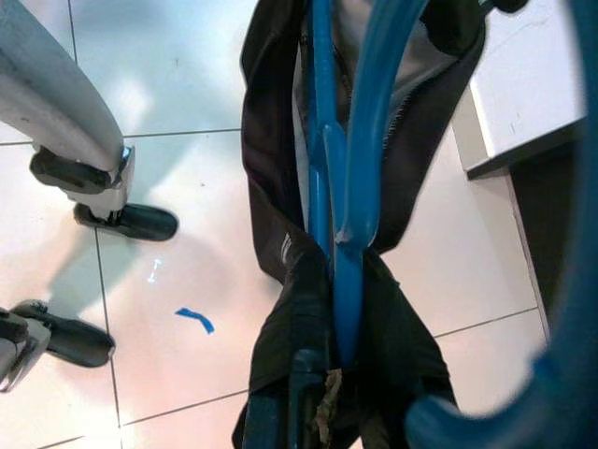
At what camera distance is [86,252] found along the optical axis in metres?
0.654

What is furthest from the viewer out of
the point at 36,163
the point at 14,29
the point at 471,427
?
the point at 36,163

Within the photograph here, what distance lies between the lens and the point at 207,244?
710 millimetres

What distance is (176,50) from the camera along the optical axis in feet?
2.474

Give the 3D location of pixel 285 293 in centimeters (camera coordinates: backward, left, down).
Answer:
(-7.2, 0.3, 1.5)

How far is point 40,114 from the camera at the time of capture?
0.285 metres

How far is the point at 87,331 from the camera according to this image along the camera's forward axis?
604 mm

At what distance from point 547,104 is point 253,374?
0.898 meters

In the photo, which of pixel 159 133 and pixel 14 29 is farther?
pixel 159 133

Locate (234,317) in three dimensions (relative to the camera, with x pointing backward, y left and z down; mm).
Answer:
(-703, 121, 188)

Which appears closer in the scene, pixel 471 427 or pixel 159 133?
pixel 471 427

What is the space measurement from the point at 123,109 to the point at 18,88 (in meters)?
0.494

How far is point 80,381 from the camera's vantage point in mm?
624

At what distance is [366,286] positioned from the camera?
0.074m

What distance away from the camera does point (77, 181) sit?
1.292 ft

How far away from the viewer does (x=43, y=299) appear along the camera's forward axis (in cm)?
62.8

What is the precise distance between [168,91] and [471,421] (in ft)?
2.566

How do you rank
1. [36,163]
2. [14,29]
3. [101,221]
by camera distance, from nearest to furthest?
[14,29] → [36,163] → [101,221]

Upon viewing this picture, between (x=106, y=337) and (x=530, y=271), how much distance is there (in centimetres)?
90.5

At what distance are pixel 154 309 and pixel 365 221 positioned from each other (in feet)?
2.228

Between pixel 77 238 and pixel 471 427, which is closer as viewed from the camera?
pixel 471 427

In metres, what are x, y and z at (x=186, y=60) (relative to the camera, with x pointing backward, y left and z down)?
(-0.757, 0.228, -0.316)

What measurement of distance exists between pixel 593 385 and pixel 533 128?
894mm
